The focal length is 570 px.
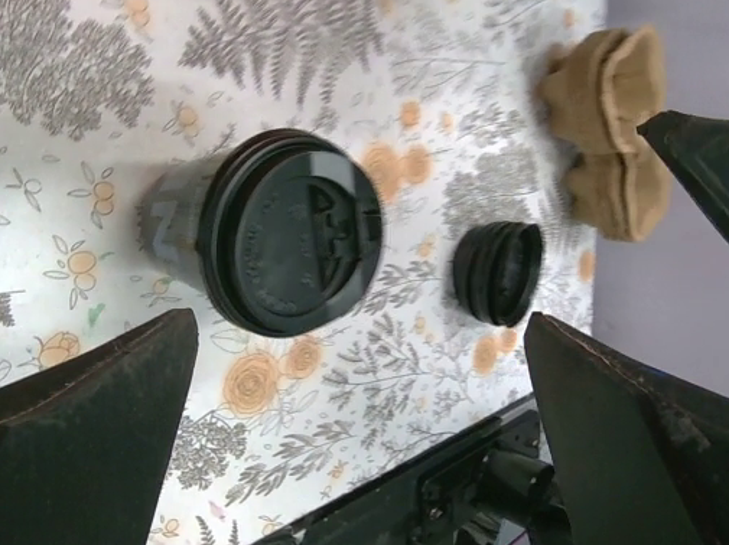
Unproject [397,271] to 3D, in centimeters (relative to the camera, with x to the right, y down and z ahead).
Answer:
(2.6, -0.1, 43.7)

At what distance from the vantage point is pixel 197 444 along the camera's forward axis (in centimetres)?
33.4

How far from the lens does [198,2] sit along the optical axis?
30.0 centimetres

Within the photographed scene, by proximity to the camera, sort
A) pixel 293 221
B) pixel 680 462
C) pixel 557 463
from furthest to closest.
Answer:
pixel 293 221 → pixel 557 463 → pixel 680 462

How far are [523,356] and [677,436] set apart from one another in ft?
1.735

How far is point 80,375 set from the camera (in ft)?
0.317

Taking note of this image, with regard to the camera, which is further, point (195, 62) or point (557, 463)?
point (195, 62)

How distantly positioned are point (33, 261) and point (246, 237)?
118 millimetres

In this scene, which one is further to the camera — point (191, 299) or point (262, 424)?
point (262, 424)

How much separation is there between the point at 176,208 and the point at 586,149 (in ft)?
1.423

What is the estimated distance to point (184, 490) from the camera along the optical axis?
331mm

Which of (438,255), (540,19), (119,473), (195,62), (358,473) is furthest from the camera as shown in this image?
(540,19)

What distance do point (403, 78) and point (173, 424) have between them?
344 mm

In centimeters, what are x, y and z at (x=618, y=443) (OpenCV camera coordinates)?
(4.3, 2.9, 9.7)

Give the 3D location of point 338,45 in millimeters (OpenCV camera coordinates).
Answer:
(-17, -151, 371)

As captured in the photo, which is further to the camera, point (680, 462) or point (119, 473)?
point (119, 473)

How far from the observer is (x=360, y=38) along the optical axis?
38.4 cm

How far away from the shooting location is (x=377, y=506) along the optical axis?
45.8 cm

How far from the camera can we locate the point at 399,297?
17.41 inches

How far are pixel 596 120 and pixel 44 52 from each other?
43.5 cm

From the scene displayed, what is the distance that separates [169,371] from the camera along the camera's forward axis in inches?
5.15

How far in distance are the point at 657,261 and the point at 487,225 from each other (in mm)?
320

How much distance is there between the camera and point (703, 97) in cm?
61.6
